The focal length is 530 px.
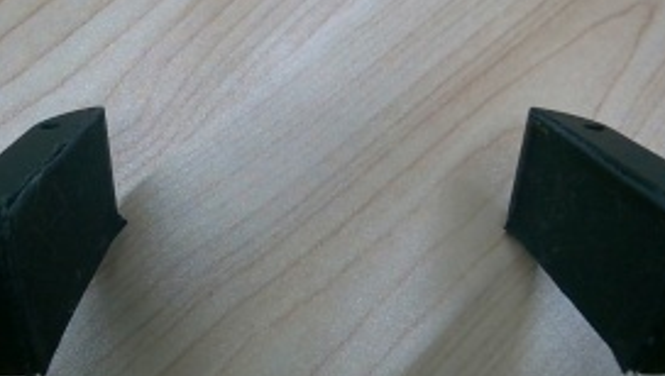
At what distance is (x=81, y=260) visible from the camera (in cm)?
7.7

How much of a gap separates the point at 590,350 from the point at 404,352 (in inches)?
1.31

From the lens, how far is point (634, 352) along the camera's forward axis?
70mm

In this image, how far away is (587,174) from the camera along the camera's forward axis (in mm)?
77

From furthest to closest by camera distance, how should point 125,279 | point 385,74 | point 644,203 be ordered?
point 385,74, point 125,279, point 644,203

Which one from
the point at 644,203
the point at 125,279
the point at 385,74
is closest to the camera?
the point at 644,203

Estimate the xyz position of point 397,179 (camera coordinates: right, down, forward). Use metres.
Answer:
(0.013, -0.002, 0.109)

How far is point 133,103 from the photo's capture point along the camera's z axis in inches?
4.28

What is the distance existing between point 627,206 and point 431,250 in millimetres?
40

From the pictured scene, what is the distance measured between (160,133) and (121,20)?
3.1 cm

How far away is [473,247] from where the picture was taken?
0.105 meters

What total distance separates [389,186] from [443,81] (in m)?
0.028

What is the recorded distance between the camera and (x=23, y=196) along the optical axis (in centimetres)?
6.0

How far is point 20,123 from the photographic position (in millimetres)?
104

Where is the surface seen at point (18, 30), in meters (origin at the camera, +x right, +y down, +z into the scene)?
(-0.071, -0.036, 0.112)

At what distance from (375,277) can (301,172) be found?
0.025m

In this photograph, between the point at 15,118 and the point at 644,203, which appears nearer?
the point at 644,203

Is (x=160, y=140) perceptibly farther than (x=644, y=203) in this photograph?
Yes

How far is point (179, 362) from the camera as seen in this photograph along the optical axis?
0.092 m

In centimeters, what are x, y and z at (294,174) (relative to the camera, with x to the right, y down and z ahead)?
(-0.8, -0.3, 10.7)

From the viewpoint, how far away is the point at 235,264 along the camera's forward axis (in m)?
0.099

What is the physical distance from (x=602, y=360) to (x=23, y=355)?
9.4cm
